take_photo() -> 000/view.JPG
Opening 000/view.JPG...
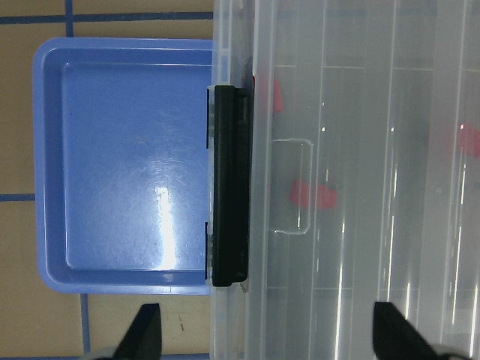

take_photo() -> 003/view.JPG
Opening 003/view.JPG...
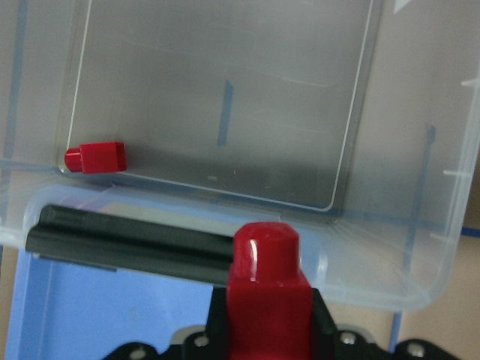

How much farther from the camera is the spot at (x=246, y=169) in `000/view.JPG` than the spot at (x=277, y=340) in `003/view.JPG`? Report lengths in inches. 7.3 inches
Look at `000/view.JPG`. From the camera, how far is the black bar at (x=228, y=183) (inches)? 12.2 inches
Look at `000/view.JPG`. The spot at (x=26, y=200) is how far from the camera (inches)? 19.0 inches
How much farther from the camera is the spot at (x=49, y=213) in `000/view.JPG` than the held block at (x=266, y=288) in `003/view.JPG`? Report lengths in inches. 12.8 inches
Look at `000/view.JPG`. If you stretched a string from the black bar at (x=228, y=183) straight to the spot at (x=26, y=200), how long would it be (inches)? 13.3 inches
